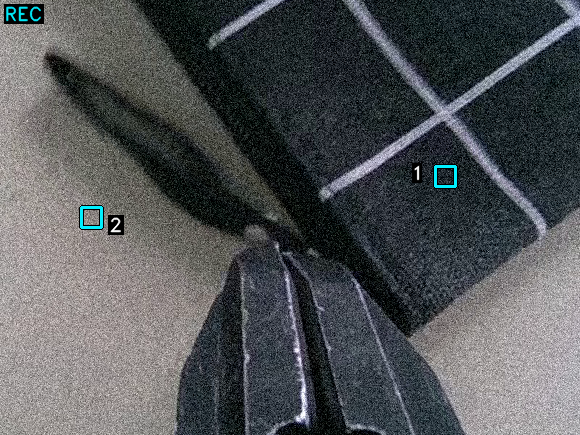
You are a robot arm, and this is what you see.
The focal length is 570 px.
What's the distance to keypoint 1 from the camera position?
4.3 in

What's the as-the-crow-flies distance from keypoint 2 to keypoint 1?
2.8 in

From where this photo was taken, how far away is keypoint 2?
4.6 in

